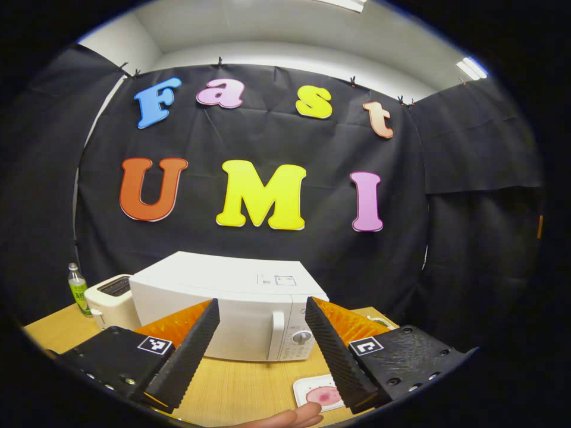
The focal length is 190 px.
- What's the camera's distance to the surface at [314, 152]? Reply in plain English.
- Depth: 77.2 cm.
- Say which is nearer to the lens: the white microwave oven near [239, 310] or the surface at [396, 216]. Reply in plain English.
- The white microwave oven near [239, 310] is nearer.
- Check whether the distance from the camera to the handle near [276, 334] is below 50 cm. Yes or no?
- Yes.
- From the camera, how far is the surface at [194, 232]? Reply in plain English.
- Somewhere near 64.5 cm.
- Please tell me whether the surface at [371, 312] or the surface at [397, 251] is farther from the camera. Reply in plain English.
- The surface at [397, 251], it's more distant.
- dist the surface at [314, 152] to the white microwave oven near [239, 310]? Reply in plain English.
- Looks like 71.8 cm.
